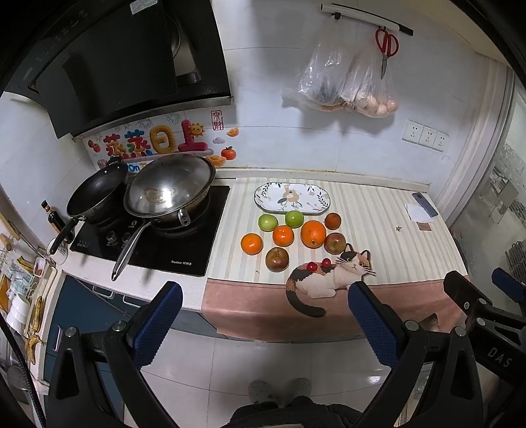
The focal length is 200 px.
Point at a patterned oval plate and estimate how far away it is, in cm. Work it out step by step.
Pixel: (278, 198)
Edge pixels: (254, 196), (330, 200)
Size in the image = sqrt((330 - 254)**2 + (200 - 196)**2) = 76 px
True size ~ 28.1 cm
Depth = focal length * true size / size in the image = 200 * 28.1 / 76 = 73.9 cm
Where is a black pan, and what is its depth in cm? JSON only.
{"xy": [97, 198], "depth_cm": 70.1}
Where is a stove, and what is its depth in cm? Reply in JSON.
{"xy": [176, 250], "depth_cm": 60.0}
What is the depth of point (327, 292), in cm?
50.5
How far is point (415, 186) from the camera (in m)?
0.783
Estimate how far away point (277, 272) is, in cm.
55.4
